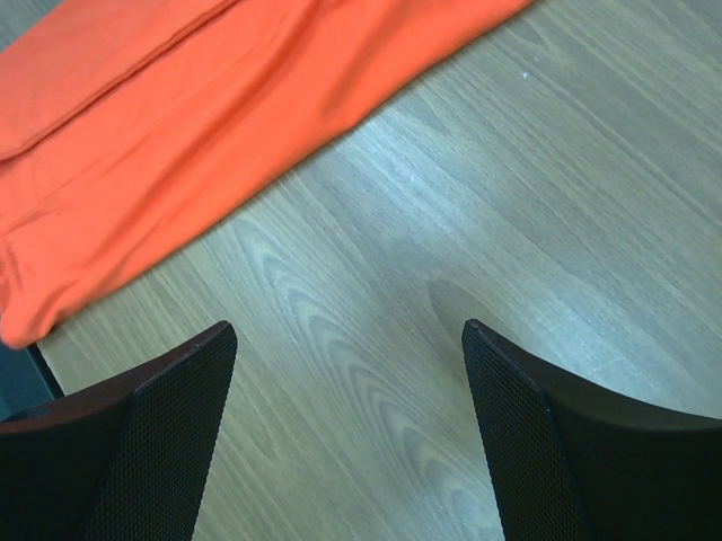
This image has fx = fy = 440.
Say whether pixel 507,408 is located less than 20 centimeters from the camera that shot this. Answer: Yes
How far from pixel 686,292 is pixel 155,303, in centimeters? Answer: About 32.1 centimeters
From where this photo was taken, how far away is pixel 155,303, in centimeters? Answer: About 30.8 centimeters
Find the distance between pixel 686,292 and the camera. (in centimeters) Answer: About 22.0 centimeters
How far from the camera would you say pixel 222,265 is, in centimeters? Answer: About 29.6 centimeters
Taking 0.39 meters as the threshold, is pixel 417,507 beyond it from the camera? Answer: No
